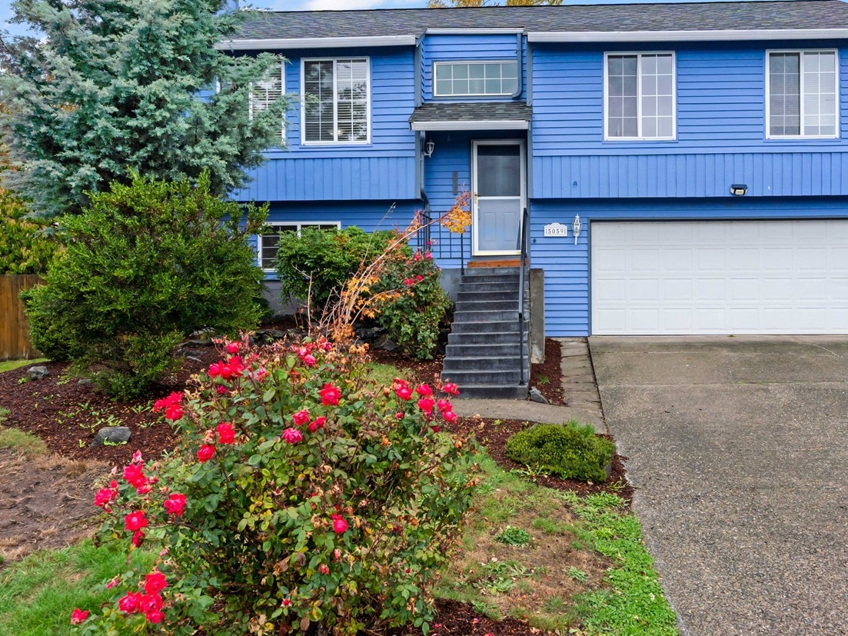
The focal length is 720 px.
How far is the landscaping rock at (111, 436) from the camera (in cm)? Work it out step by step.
Edge pixels: (94, 436), (131, 435)
True size ≈ 30.8 cm
Size in pixels = √((131 - 94)² + (436 - 435)²) = 37 px
Depth = focal length · true size / size in pixels = 720 · 30.8 / 37 = 599.4 cm
